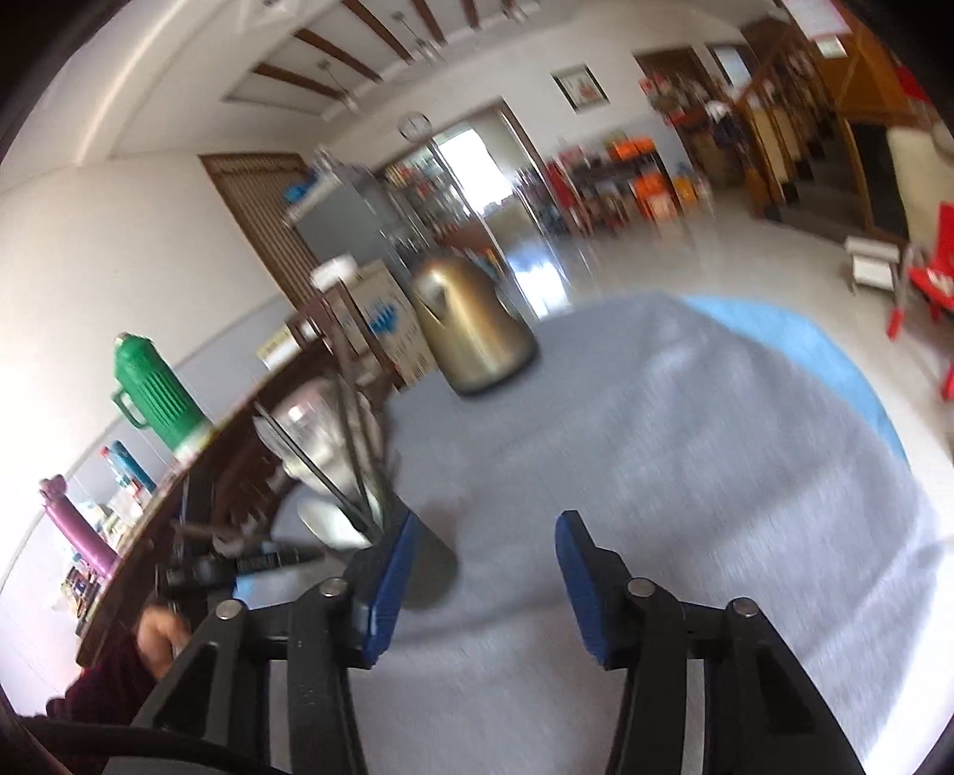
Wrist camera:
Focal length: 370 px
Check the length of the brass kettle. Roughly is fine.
Estimated 20 centimeters.
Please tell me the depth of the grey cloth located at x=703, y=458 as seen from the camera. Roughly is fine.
Somewhere near 26 centimeters.
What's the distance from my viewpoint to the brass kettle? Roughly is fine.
It's 50 centimeters away.
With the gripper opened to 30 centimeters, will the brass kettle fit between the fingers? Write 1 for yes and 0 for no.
1
